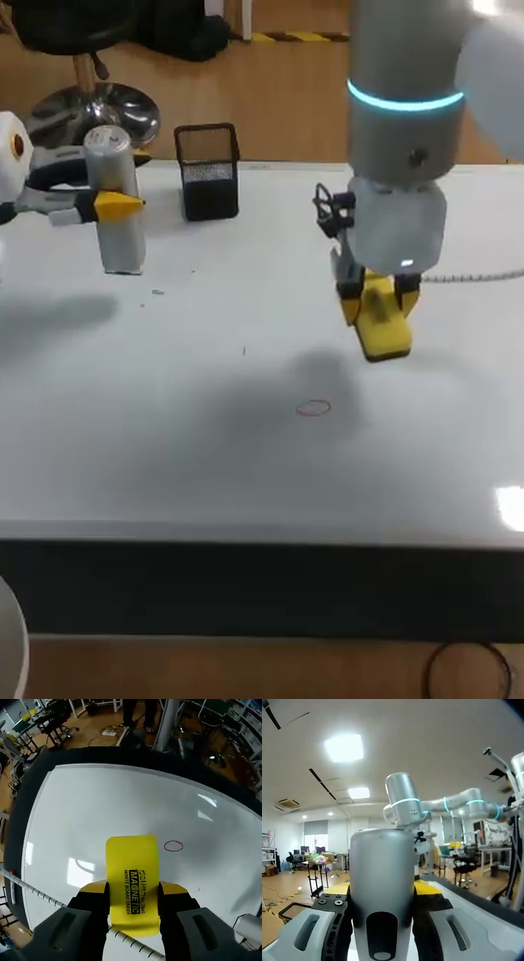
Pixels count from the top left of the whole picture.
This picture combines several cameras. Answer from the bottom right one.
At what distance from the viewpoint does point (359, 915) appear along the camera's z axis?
0.065 metres

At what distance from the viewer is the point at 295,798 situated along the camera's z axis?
2.611 meters

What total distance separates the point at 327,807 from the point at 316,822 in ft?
5.147

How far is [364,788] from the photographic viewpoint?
118.59 inches

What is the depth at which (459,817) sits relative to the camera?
464.7 cm

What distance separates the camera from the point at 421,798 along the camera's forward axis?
3976mm

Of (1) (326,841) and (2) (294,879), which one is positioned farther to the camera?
(1) (326,841)

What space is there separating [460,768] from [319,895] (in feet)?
13.814

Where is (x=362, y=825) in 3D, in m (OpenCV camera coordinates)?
(-1.315, -0.206, 4.921)

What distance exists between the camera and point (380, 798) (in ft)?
12.580

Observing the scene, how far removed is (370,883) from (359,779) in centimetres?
292.3

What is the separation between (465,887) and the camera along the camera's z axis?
1867 millimetres

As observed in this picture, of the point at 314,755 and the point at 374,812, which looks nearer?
the point at 314,755

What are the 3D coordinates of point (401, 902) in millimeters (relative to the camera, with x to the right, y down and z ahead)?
(7, 50, 68)

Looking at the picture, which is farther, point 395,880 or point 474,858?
point 474,858

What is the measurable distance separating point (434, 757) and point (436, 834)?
1568 mm

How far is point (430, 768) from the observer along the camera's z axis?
2282mm

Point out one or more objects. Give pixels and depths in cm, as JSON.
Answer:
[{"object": "probe", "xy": [381, 892], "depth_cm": 6.6}]
